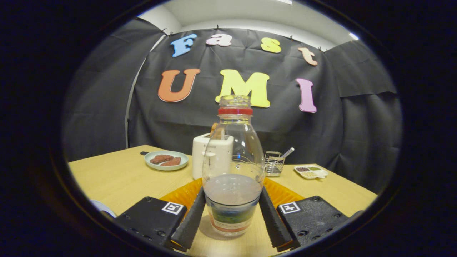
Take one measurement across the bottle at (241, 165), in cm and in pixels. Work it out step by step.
Real size ≈ 5.7 cm
Edge pixels: (202, 165), (264, 165)
Size in pixels = 264 - 202 = 62 px
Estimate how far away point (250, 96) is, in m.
0.676
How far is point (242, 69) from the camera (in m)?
0.688
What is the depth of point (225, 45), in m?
0.693
